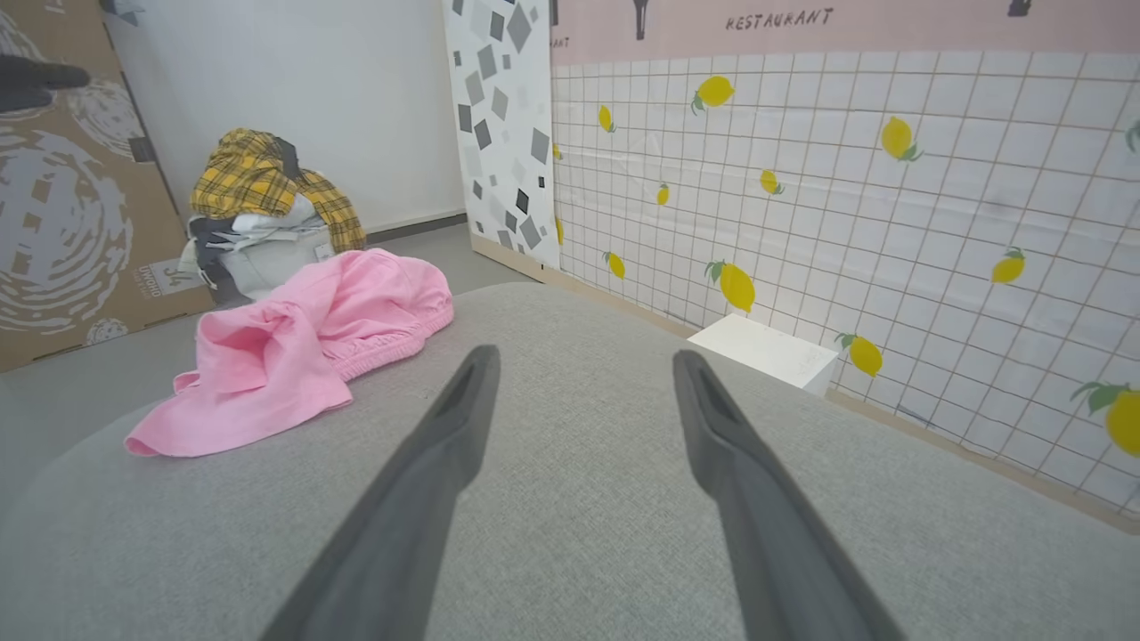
Q1. For my lab report, what is the width of the garment (inches)?
A1. 3.8

Q2. Using depth, how far is the lemon-patterned tiled wall panel from the white block (inches)?
A2. 9.7

Q3. closest to cam between the garment and the lemon-patterned tiled wall panel?
A3. garment

